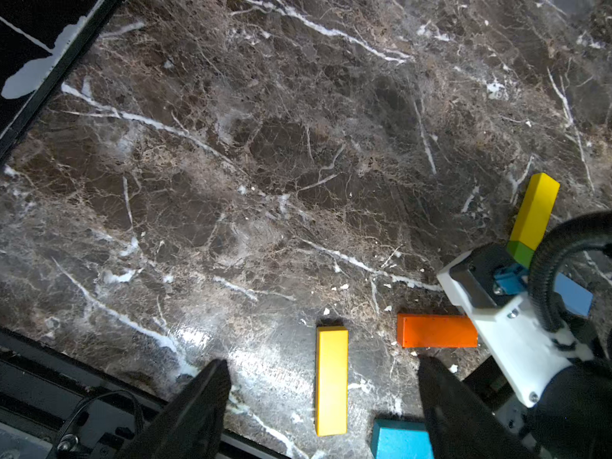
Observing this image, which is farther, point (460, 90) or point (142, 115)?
point (460, 90)

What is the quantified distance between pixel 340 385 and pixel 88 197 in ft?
0.942

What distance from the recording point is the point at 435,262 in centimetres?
28.9

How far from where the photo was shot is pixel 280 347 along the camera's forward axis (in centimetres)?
26.1

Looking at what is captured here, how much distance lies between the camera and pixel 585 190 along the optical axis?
0.324 meters

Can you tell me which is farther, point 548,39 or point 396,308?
point 548,39

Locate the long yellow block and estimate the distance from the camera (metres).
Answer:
[331, 381], 0.250 metres

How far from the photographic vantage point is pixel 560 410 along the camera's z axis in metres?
0.142

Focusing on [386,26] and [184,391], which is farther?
[386,26]

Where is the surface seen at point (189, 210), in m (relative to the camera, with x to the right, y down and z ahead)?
(-0.112, -0.017, 0.257)

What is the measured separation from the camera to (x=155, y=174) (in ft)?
0.838

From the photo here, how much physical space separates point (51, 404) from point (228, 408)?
14.4 centimetres

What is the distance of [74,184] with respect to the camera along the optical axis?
24.6 centimetres

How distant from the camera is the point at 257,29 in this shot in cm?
27.8

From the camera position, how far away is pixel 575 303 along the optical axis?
0.294m

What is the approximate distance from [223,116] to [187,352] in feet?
0.715

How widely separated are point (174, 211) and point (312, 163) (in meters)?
0.143

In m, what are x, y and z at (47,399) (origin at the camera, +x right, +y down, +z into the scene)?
(-0.216, 0.133, 0.232)
